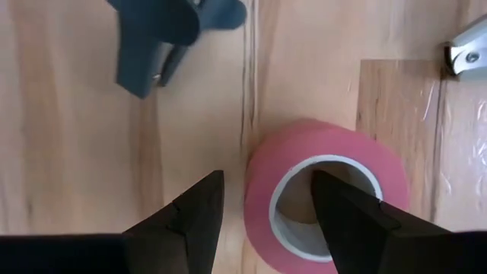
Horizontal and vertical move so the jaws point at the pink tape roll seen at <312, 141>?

1.4 cm to the right; 2.1 cm up

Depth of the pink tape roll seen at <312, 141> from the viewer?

9.2 cm

